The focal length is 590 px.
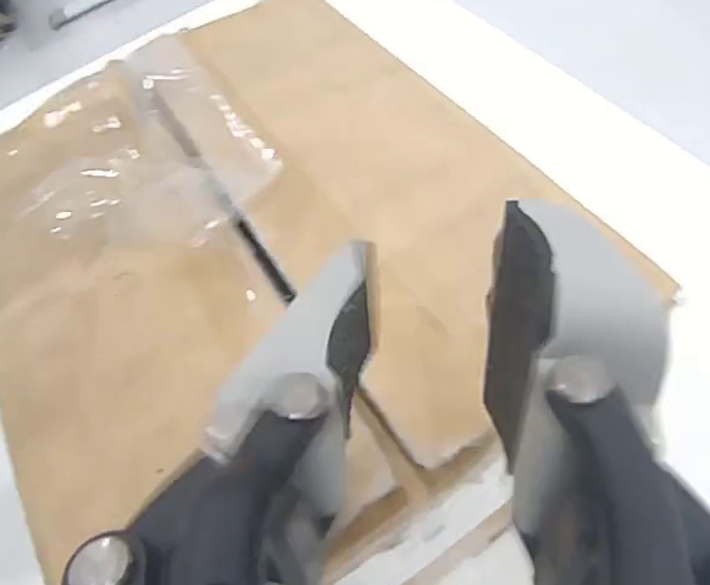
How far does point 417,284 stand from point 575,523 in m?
0.159

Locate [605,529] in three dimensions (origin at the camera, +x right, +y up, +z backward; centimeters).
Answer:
(2.9, -2.9, -6.8)

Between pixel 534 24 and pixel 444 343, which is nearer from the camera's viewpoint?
pixel 444 343

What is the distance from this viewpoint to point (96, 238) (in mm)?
293

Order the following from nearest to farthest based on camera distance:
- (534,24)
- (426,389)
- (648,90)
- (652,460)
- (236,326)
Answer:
(652,460)
(426,389)
(236,326)
(648,90)
(534,24)

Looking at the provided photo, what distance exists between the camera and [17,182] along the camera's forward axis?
330mm

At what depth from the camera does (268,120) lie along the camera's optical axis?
0.305m

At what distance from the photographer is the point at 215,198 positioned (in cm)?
28.3

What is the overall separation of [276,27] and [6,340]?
219 millimetres

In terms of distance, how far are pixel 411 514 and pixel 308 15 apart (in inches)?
11.58

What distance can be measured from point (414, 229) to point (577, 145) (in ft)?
0.913

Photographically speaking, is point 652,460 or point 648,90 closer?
point 652,460

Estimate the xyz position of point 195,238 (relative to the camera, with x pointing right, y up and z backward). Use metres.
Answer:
(-0.073, 0.024, -0.274)

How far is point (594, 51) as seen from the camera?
4.545 feet

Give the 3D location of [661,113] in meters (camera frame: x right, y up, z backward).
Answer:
(0.684, 0.404, -1.236)

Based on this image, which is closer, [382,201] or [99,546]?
[99,546]

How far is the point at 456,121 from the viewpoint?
276mm

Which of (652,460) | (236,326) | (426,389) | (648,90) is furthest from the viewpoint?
(648,90)

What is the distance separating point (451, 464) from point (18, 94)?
200.8cm

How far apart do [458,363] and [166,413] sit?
11.0cm

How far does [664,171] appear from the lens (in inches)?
16.68

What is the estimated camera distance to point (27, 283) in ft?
0.951

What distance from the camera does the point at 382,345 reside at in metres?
0.219
